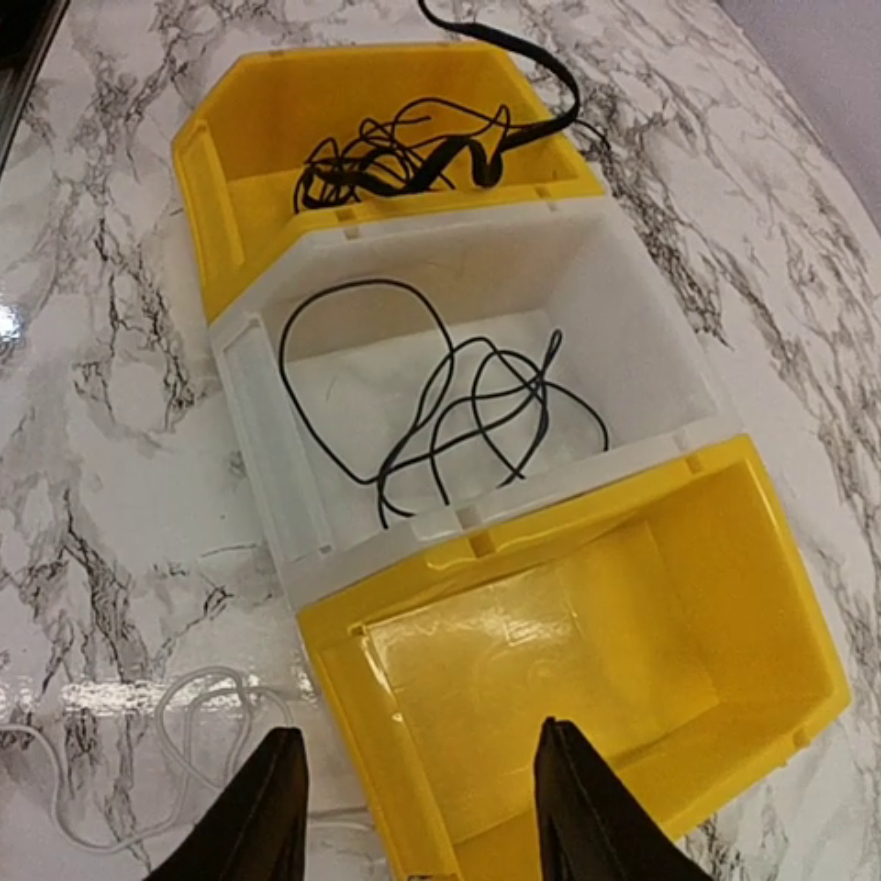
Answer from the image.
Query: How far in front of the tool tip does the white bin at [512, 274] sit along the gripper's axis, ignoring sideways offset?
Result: 22.4 centimetres
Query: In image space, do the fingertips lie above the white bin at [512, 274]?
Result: No
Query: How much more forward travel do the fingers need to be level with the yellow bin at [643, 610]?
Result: 14.6 centimetres
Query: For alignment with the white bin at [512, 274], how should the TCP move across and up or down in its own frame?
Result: Right by 4.4 centimetres, up by 3.1 centimetres
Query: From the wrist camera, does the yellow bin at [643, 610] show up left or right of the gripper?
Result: Right
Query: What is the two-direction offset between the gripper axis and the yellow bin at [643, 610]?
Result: Right by 10.3 centimetres, down by 10.2 centimetres
